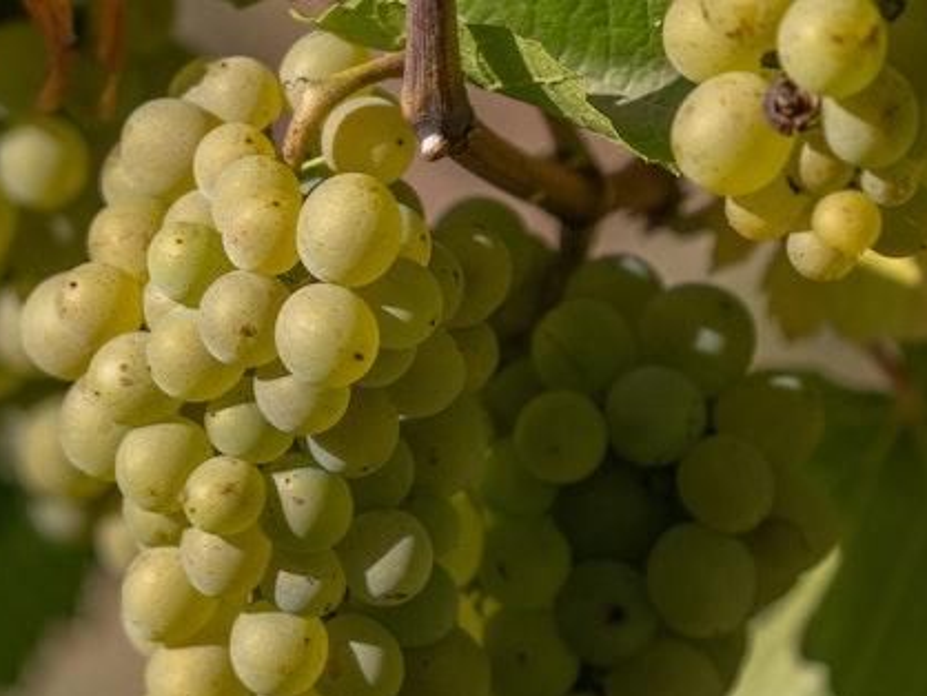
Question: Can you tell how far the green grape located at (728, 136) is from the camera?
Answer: about 40 centimetres

